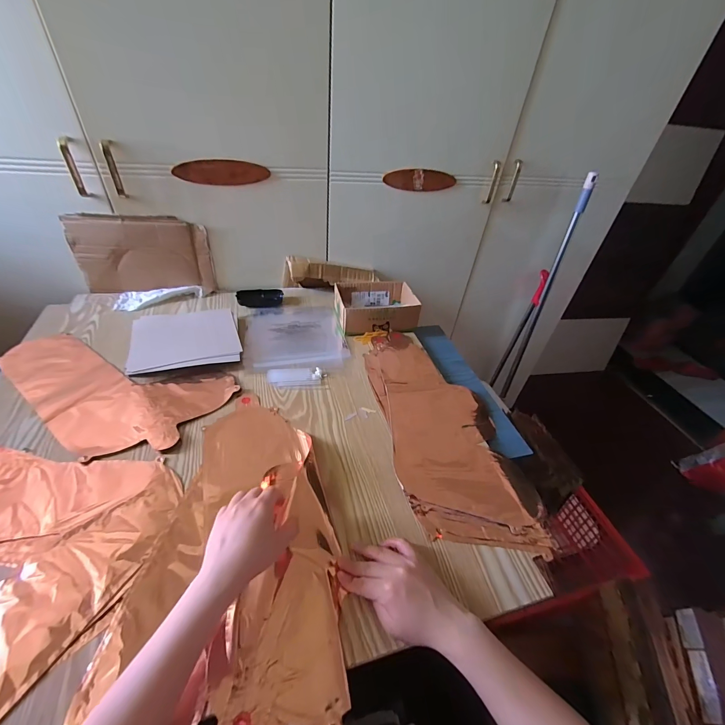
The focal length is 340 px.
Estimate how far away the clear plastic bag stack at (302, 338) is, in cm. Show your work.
Edge pixels: (241, 341), (344, 337)
Actual size ≈ 23.4 cm
Apparent size = √((344 − 241)² + (341 − 337)²) = 103 px
Depth = focal length × actual size ÷ apparent size = 340 × 23.4 ÷ 103 = 77.2 cm
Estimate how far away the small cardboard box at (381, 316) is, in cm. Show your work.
Edge pixels: (335, 310), (421, 305)
Actual size ≈ 20.6 cm
Apparent size = √((421 − 335)² + (310 − 305)²) = 86 px
Depth = focal length × actual size ÷ apparent size = 340 × 20.6 ÷ 86 = 81.4 cm
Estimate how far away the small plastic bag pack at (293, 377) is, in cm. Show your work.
Edge pixels: (266, 379), (326, 376)
Actual size ≈ 11.5 cm
Apparent size = √((326 − 266)² + (379 − 376)²) = 60 px
Depth = focal length × actual size ÷ apparent size = 340 × 11.5 ÷ 60 = 65.2 cm
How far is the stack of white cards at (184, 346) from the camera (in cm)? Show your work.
Edge pixels: (124, 365), (242, 348)
Actual size ≈ 23.9 cm
Apparent size = √((242 − 124)² + (365 − 348)²) = 119 px
Depth = focal length × actual size ÷ apparent size = 340 × 23.9 ÷ 119 = 68.3 cm
